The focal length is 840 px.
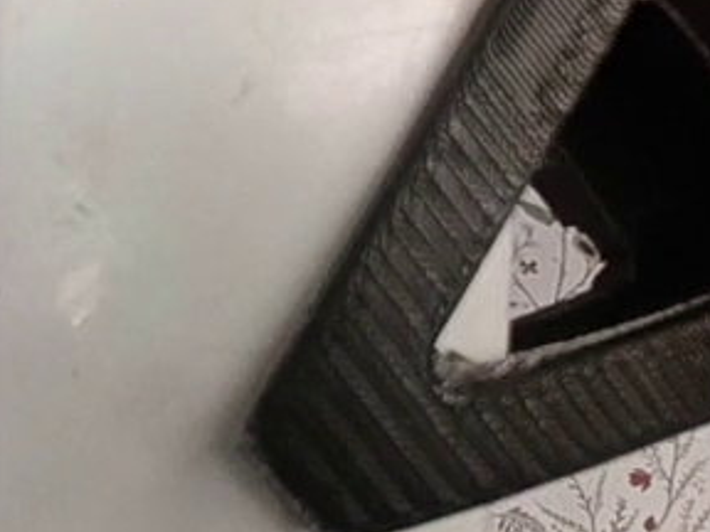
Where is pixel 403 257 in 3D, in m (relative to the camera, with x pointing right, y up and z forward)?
(0.004, 0.001, 0.069)

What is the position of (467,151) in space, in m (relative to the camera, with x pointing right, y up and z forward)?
(0.009, 0.009, 0.068)

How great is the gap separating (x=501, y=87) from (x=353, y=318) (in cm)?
2.3

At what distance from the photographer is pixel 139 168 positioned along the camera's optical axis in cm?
7.2

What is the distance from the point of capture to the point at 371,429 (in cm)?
6.9

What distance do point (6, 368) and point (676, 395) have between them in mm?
60

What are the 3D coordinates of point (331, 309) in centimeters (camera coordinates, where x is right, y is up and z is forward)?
(-0.2, -0.4, 6.9)

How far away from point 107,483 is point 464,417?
3.3cm

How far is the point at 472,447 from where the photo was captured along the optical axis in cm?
7.0

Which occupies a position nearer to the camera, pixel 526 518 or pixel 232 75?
pixel 232 75

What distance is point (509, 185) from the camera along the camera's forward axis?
0.069 meters

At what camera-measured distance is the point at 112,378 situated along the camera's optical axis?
73 mm

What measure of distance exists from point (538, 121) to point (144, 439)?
0.146 feet

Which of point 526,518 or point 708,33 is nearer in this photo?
point 708,33

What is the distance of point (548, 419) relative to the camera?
7.0 cm

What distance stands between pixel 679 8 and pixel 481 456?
4.6cm

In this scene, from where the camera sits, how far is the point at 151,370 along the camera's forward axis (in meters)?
0.073

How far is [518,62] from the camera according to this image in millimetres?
68

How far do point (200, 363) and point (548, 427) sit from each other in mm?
31

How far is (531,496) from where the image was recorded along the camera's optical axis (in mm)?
388

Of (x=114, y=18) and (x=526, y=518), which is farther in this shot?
(x=526, y=518)
